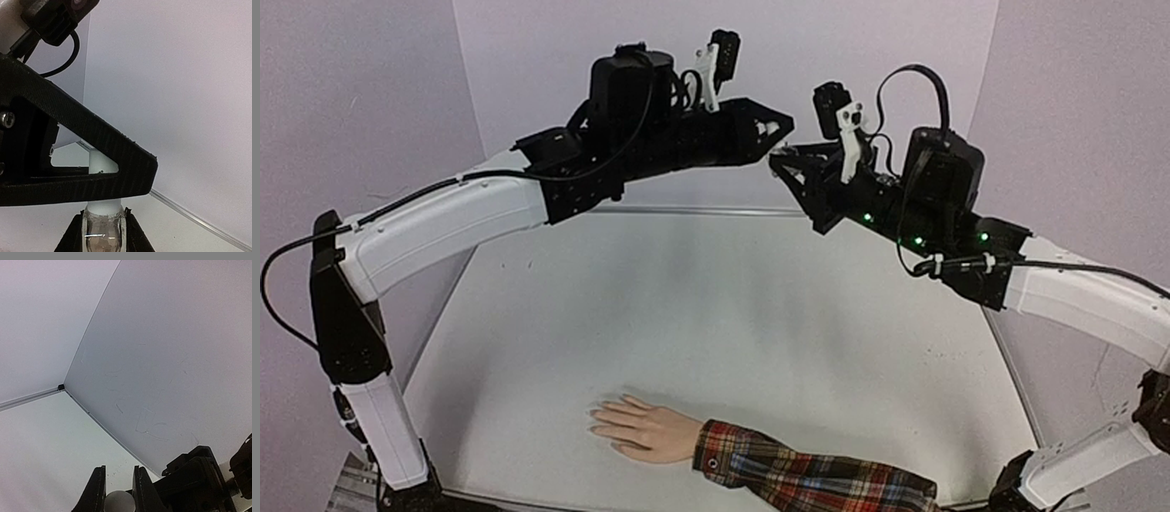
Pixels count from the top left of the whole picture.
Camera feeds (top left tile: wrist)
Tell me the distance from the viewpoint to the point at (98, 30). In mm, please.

712 mm

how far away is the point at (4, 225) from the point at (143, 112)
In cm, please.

59.5 cm

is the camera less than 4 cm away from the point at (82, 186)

no

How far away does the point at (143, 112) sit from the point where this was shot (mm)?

662 mm

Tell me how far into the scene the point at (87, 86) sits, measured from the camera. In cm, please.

84.3 cm

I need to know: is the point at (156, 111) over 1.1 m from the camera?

no

